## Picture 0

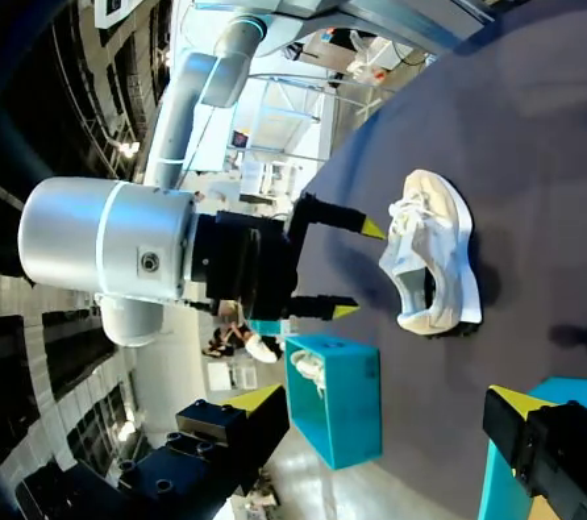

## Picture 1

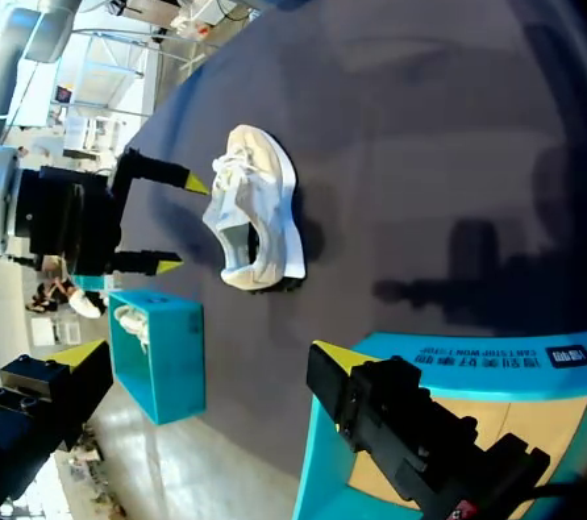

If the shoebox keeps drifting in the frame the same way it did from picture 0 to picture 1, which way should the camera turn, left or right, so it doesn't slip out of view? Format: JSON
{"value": "left"}
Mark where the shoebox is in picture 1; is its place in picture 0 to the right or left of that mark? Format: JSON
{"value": "right"}
